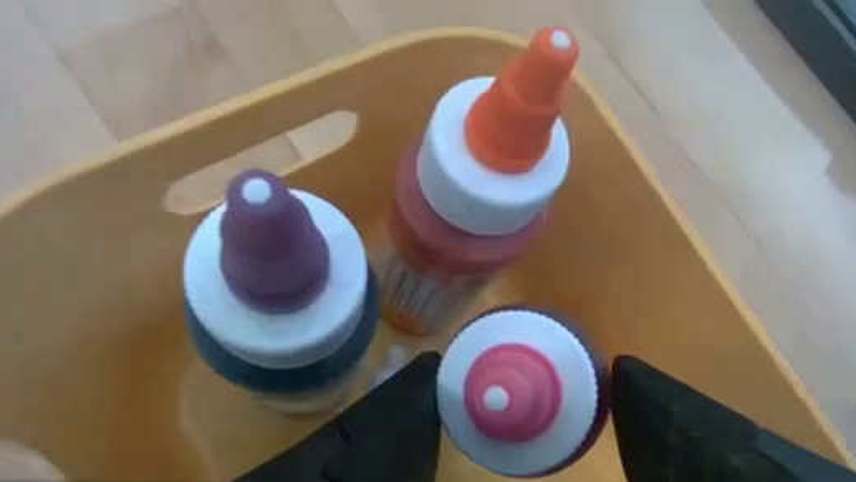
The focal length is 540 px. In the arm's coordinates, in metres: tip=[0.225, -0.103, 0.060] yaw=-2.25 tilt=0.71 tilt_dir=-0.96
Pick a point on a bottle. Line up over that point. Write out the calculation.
Bottle: pixel (278, 274)
Spot straight below the gripper: (527, 388)
Offset right in the picture ≈ -0.046 m
Offset up in the picture ≈ 0.011 m
Picture right, in the arm's axes = (cos(yaw), sin(yaw)) = (cos(-2.25), sin(-2.25)) = (-0.628, -0.778)
Picture up, in the arm's axes = (-sin(yaw), cos(yaw)) = (0.778, -0.628)
Move = offset right × picture right + offset up × picture up = -0.046 × (-0.628, -0.778) + 0.011 × (0.778, -0.628) = (0.037, 0.029) m
New position = tip + move = (0.225, -0.103) + (0.037, 0.029) = (0.262, -0.074) m
Length of the move = √(0.037² + 0.029²) = 0.047 m
Already lined up (within 0.02 m)? 0.047 ≥ 0.02, so no
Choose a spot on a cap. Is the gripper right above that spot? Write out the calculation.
Cap: pixel (514, 115)
Spot straight below the gripper: (527, 388)
Offset right in the picture ≈ -0.012 m
Offset up in the picture ≈ 0.039 m
Picture right, in the arm's axes = (cos(yaw), sin(yaw)) = (cos(-2.25), sin(-2.25)) = (-0.628, -0.778)
Picture up, in the arm's axes = (-sin(yaw), cos(yaw)) = (0.778, -0.628)
Move = offset right × picture right + offset up × picture up = -0.012 × (-0.628, -0.778) + 0.039 × (0.778, -0.628) = (0.038, -0.015) m
New position = tip + move = (0.225, -0.103) + (0.038, -0.015) = (0.263, -0.118) m
Length of the move = √(0.038² + (-0.015)²) = 0.041 m
Lined up (within 0.02 m)? 0.041 ≥ 0.02, so no
